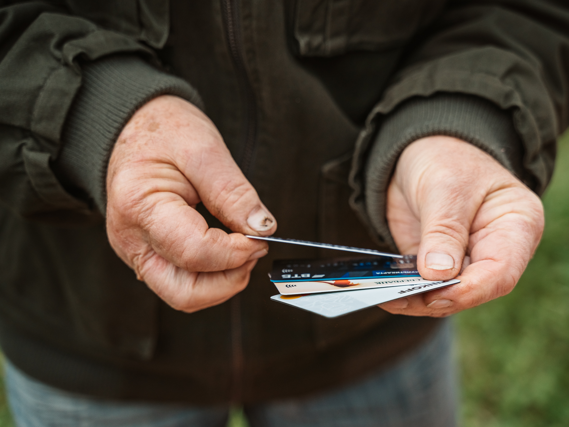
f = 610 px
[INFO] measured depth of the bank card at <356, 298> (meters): 0.293
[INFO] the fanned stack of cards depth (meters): 0.318
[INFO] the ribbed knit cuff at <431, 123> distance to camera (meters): 0.350
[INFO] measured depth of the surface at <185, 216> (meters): 0.294
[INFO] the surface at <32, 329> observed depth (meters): 0.414
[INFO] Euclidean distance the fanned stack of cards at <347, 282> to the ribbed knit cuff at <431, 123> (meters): 0.104
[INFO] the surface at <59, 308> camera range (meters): 0.405
